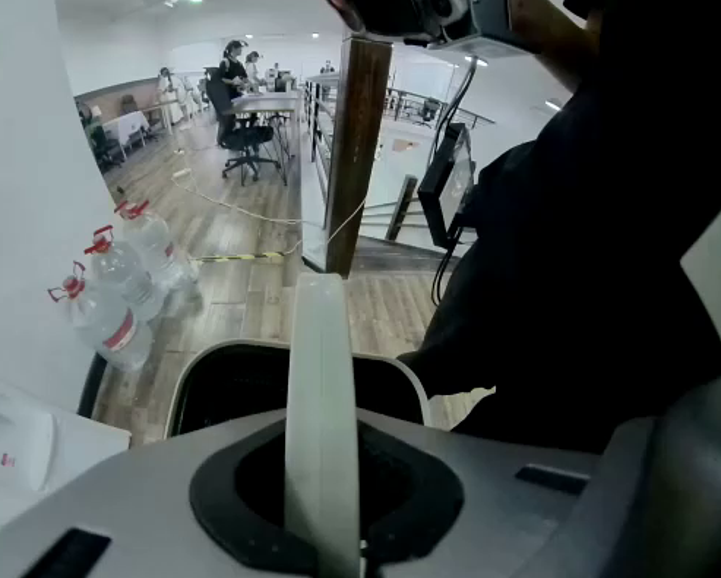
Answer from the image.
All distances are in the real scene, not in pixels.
distance from pixel [271, 274] to pixel [182, 180]:
1.94 meters
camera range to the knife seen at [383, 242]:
not in view
the handle seen at [322, 413] depth estimate:
0.08 meters
